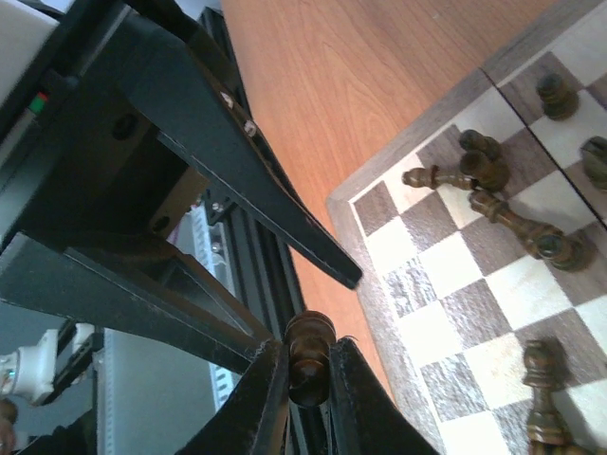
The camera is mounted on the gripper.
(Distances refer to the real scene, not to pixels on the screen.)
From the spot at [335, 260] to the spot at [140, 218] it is 75 millimeters.
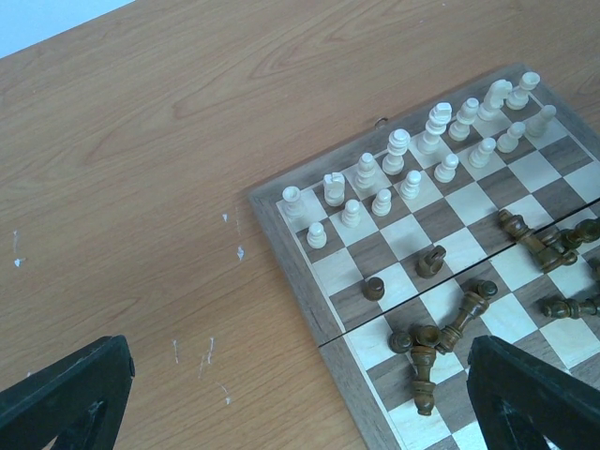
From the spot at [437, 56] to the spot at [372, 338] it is 302 millimeters.
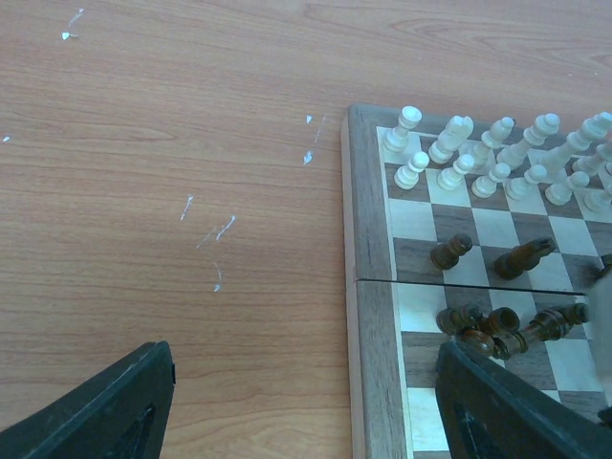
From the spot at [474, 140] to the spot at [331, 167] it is 115 millimeters.
